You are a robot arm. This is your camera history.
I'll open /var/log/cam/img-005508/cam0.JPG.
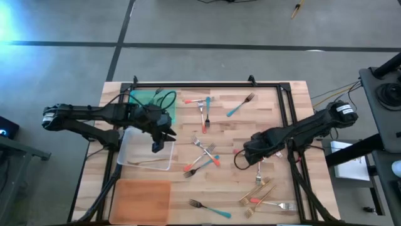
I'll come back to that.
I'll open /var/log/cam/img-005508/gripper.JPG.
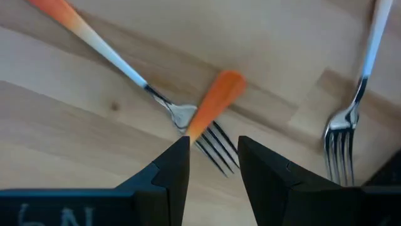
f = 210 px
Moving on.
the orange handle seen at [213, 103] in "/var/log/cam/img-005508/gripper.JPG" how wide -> Around 0.016 m across.
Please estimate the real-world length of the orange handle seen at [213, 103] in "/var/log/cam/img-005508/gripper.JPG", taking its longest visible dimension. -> Around 0.049 m, longest side.
